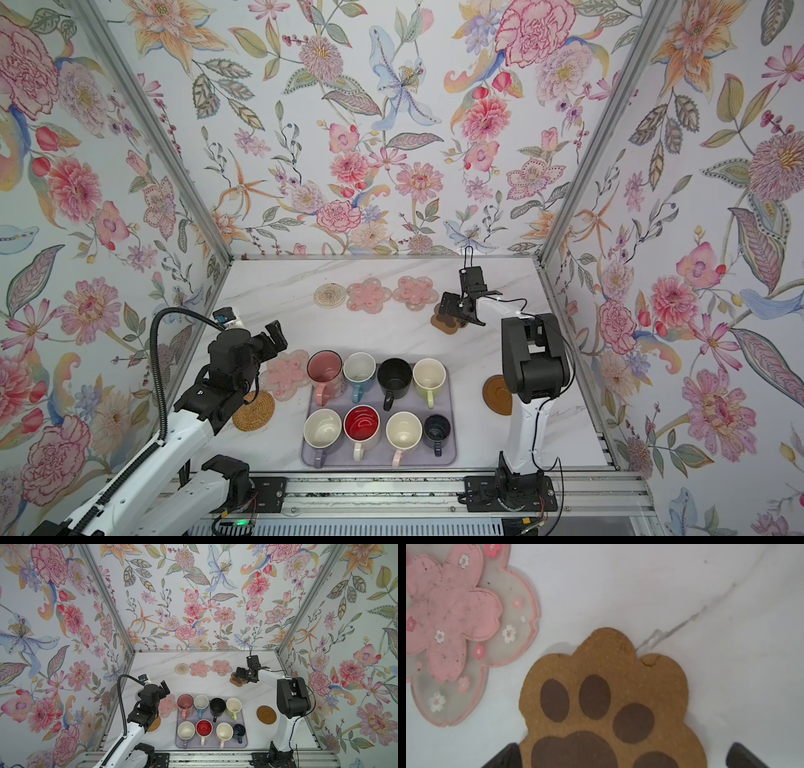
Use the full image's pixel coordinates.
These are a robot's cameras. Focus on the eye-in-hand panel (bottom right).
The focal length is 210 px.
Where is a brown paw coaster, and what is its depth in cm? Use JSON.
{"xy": [612, 718], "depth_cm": 12.5}
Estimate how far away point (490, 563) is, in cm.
15.4
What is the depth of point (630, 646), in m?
0.13
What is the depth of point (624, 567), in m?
0.13
